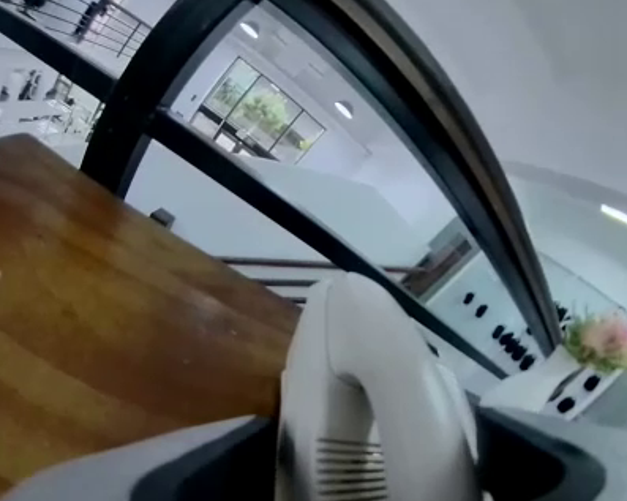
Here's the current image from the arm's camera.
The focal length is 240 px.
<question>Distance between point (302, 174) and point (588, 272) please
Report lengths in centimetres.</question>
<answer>441.2</answer>
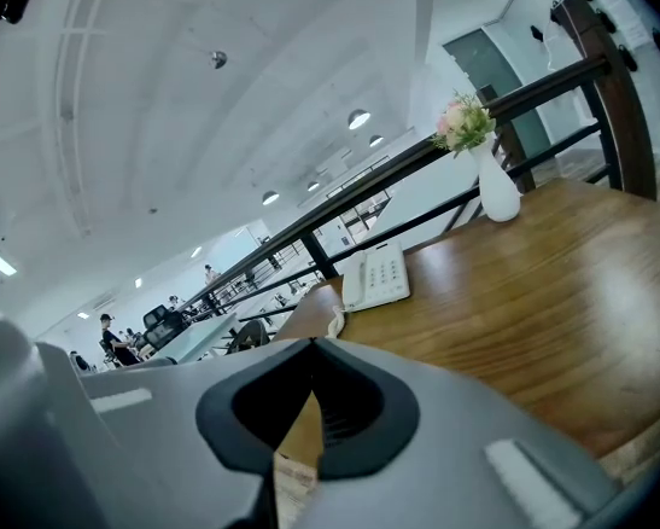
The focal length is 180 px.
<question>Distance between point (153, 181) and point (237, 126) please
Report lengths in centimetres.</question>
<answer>241.5</answer>
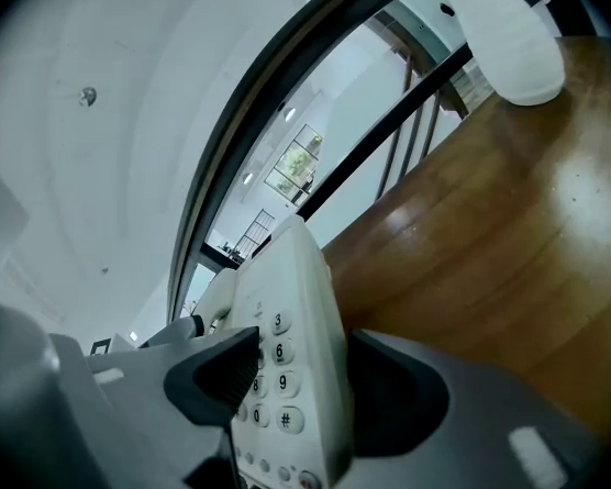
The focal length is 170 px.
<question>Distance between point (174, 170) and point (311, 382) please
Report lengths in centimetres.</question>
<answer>554.6</answer>
